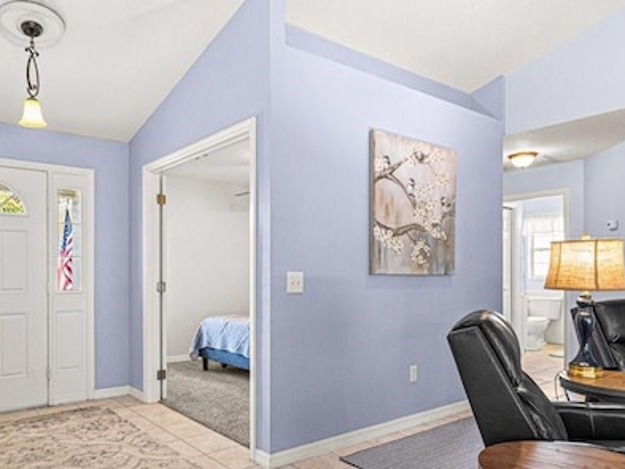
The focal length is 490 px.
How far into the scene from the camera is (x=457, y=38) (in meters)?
4.29

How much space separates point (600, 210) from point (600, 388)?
3.43m

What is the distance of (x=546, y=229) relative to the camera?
342 inches

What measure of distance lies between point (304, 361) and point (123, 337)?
214cm

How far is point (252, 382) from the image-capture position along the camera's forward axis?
3018 millimetres

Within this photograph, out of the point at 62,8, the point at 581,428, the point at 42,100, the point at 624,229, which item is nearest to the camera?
the point at 581,428

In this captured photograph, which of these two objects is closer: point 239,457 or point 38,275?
point 239,457

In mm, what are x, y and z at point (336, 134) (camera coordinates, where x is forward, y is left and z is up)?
(3394, -137, 653)

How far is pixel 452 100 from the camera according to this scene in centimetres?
500

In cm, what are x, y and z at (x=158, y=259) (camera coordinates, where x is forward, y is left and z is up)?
(420, 137, -23)

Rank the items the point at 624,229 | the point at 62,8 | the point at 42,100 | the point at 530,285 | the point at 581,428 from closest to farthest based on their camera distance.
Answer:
the point at 581,428 < the point at 62,8 < the point at 42,100 < the point at 624,229 < the point at 530,285

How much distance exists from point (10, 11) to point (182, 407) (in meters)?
3.10

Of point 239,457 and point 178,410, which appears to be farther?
point 178,410

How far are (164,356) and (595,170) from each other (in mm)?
4826

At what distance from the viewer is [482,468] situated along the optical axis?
1.53 meters

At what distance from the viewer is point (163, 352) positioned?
4207 millimetres

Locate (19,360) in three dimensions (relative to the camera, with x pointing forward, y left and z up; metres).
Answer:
(3.74, 2.44, -1.04)

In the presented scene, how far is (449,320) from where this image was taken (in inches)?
165

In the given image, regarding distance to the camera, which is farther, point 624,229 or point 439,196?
point 624,229

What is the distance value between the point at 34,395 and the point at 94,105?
2.46 m

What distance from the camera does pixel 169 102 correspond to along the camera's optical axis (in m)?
3.95

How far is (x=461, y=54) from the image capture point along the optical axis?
452 cm

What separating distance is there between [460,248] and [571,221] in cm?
227
